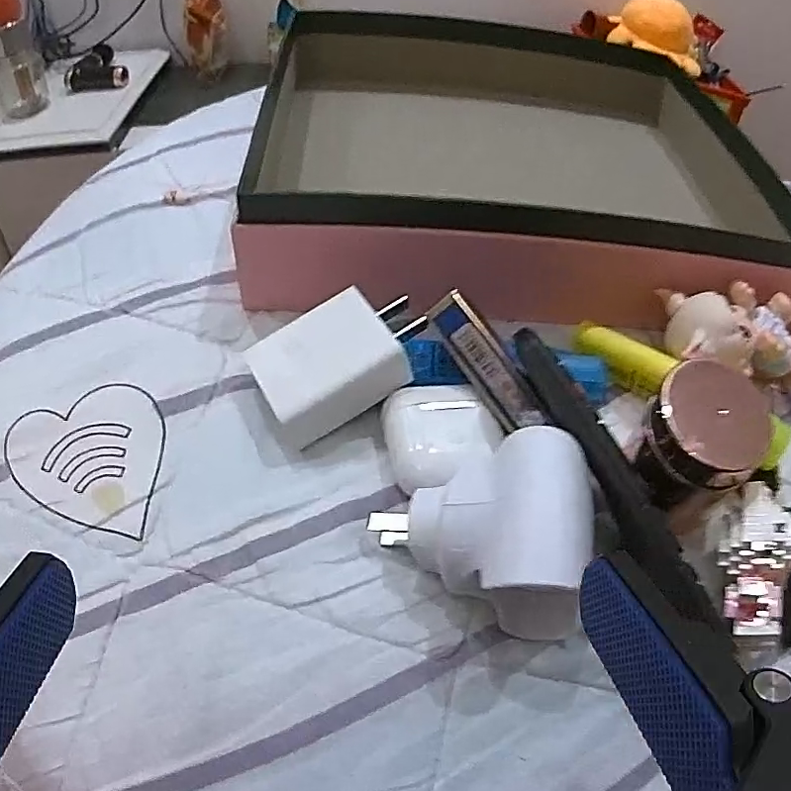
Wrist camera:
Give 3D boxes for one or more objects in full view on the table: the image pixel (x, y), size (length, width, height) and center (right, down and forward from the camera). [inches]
white plug adapter: [335, 361], [1.9, 1.5, 1.0], [-1.0, -0.3, 8.6] in

